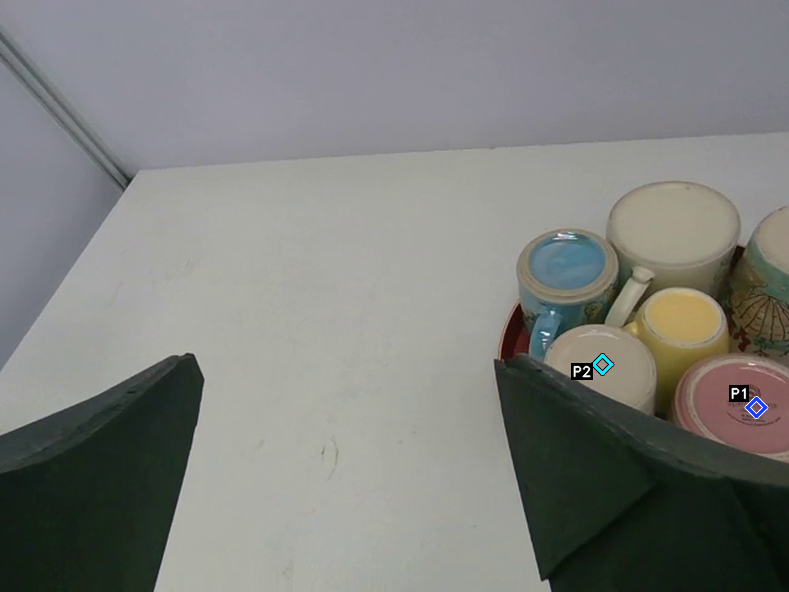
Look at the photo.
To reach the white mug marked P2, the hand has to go right.
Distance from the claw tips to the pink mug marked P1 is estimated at 342 millimetres.
